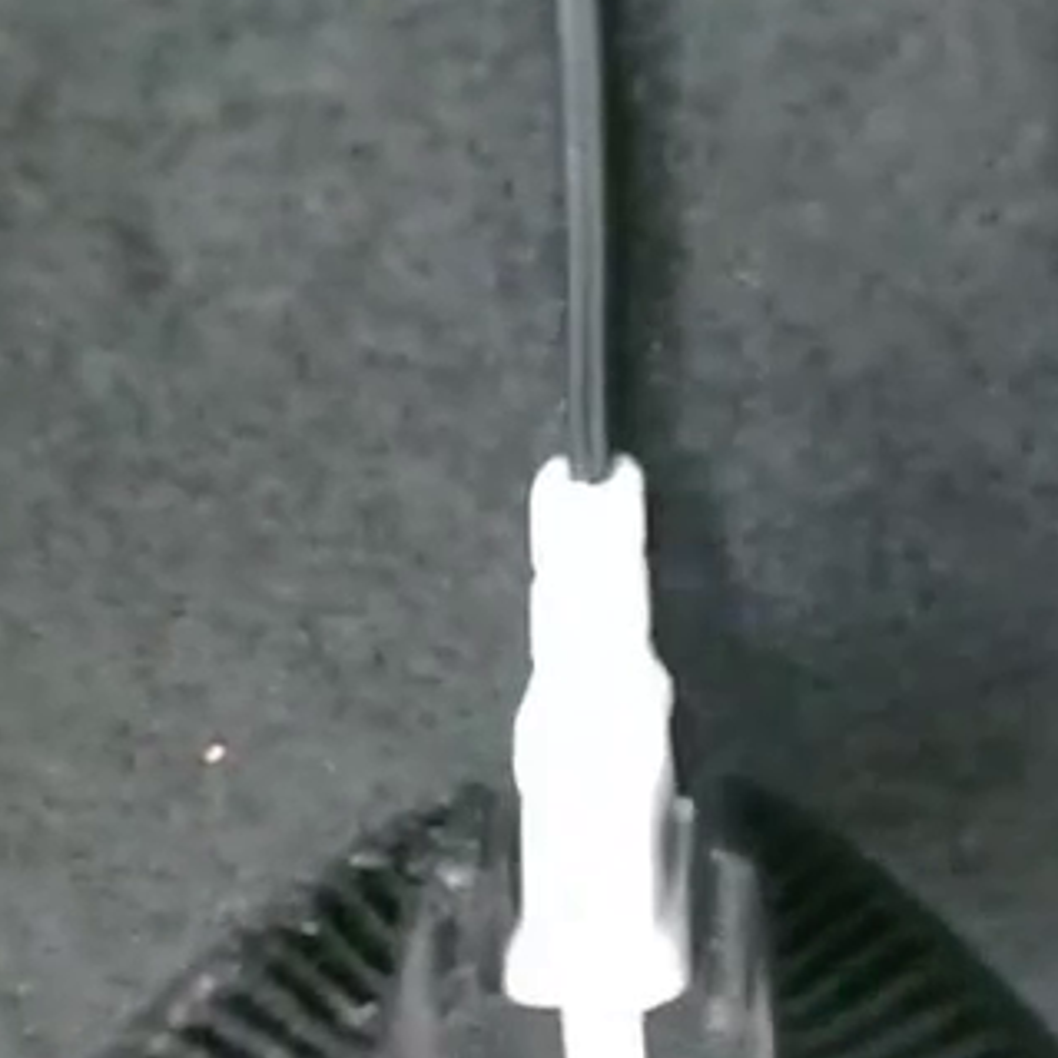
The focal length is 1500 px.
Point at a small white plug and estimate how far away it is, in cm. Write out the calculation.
Position in the image: (595, 950)
Edge pixels: (519, 786), (674, 786)
Size in pixels = 674 - 519 = 155 px
Real size: about 1.2 cm
Depth = focal length * real size / size in pixels = 1500 * 1.2 / 155 = 11.6 cm
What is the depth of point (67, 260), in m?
0.11
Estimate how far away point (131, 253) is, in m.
0.10
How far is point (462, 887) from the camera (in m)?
0.11
